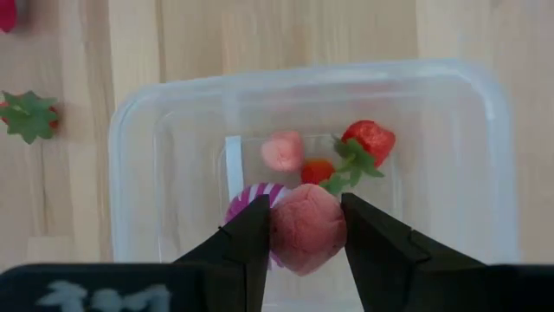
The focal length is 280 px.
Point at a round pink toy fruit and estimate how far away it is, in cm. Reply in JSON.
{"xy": [305, 227], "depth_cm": 9.2}
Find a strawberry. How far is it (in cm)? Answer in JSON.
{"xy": [368, 141], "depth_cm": 16.9}
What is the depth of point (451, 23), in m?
0.188
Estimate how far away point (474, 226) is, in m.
0.187
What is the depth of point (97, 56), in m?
0.229
